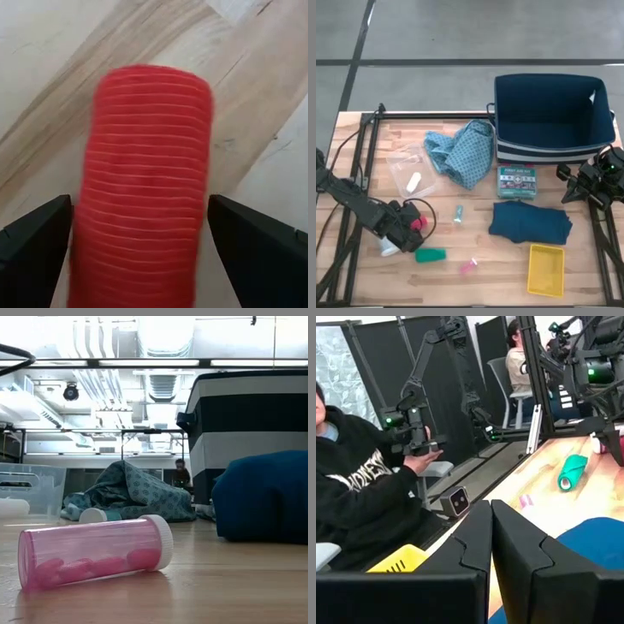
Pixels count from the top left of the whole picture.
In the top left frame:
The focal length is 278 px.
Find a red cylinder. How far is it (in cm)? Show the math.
Pixel: (145, 179)
Opposite edges: (82, 183), (204, 196)
Size in the image = √((204 - 82)² + (196 - 183)²) = 123 px
Physical size ≈ 4.1 cm
Distance from the camera = focal length · physical size / size in the image = 278 · 4.1 / 123 = 9.3 cm
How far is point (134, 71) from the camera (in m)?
0.091
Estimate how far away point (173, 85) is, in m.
0.089
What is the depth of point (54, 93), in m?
0.106
